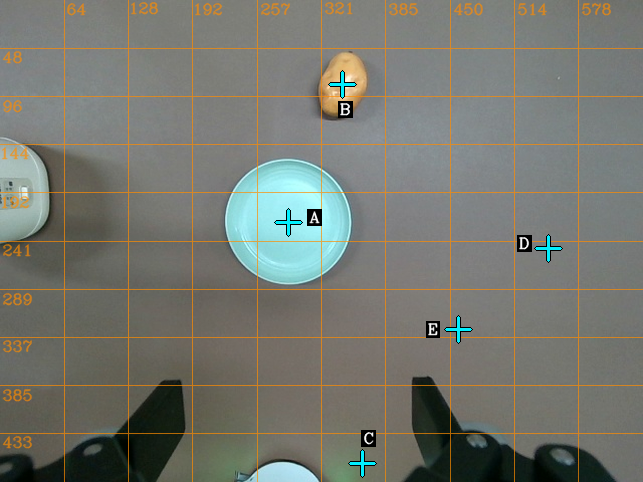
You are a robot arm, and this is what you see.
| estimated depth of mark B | 0.545 m |
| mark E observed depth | 0.655 m |
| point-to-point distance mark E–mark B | 0.437 m |
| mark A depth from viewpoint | 0.622 m |
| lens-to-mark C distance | 0.697 m |
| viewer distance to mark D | 0.632 m |
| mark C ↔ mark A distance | 0.457 m |
